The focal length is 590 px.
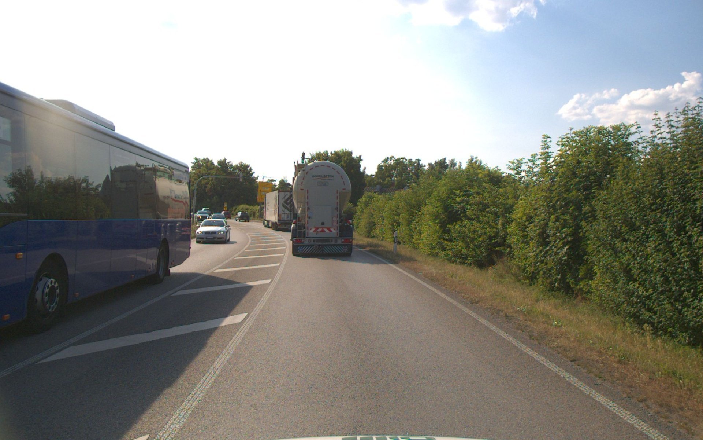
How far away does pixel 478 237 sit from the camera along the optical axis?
1967cm

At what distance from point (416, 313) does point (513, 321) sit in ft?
5.30

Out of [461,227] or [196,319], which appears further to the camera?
[461,227]

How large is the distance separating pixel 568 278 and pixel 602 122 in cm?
329

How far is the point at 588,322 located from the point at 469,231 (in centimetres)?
1063

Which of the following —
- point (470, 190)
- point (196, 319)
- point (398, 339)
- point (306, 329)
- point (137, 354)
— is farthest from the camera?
point (470, 190)

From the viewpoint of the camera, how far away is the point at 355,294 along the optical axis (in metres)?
12.1

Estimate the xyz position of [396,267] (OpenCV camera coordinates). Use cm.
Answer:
(125, 154, 1888)

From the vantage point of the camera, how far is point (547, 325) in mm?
8454

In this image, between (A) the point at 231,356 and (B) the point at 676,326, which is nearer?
(A) the point at 231,356

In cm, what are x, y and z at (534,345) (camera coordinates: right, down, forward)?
(218, 151, 729)

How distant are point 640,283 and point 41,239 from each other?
8611 millimetres

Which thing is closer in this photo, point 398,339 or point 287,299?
point 398,339

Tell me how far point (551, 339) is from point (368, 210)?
39.9 m

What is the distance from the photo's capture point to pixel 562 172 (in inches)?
511

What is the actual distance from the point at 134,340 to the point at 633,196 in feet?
25.4

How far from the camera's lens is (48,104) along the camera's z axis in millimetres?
7768

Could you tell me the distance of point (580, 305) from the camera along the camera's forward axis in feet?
38.1

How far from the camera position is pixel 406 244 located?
3127 cm

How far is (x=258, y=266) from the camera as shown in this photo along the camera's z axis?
19154 mm

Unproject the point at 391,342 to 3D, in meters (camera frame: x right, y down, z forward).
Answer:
(0.44, 1.53, 7.57)

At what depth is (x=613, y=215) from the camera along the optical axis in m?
9.77

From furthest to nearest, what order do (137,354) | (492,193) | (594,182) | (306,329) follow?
(492,193) > (594,182) > (306,329) > (137,354)
